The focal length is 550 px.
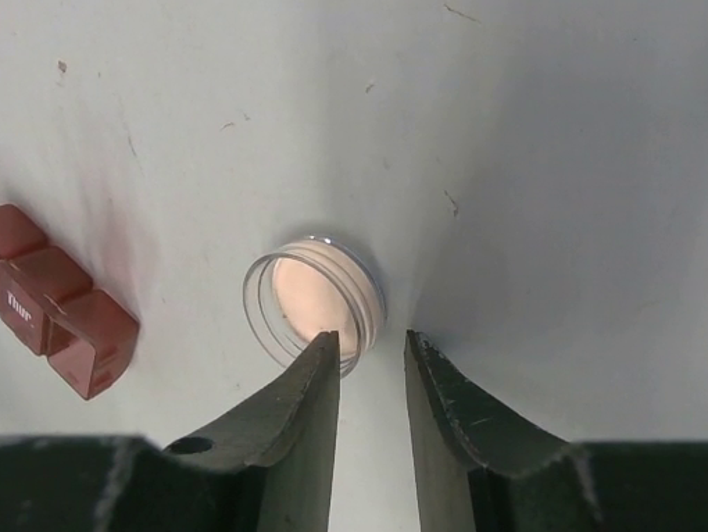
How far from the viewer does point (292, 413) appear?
3.52 inches

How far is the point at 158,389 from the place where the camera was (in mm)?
235

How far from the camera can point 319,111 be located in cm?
14.0

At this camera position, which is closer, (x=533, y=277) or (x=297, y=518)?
(x=297, y=518)

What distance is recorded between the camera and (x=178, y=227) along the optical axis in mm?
187

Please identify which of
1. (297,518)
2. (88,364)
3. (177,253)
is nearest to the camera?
(297,518)

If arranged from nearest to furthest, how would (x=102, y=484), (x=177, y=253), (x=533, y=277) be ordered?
(x=102, y=484)
(x=533, y=277)
(x=177, y=253)

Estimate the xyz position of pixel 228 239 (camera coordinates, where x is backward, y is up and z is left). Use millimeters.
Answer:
(-176, 8, 40)

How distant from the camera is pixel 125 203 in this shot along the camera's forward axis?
198 millimetres

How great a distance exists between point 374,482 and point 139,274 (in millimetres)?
116

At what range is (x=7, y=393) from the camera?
0.33 meters

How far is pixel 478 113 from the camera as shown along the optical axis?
0.387 ft

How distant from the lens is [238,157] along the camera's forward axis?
160mm

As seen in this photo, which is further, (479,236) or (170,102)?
(170,102)

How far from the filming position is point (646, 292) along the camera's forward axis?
0.11 meters

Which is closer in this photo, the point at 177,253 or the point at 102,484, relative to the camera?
the point at 102,484

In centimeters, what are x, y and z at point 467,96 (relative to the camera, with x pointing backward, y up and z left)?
(-11.8, 3.7, -2.5)

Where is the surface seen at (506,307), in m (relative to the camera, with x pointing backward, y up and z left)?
(-0.132, -0.010, -0.037)

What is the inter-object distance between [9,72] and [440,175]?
0.572ft

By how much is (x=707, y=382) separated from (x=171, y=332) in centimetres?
17.9

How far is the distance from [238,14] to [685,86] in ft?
0.35

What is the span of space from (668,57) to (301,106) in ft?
0.28
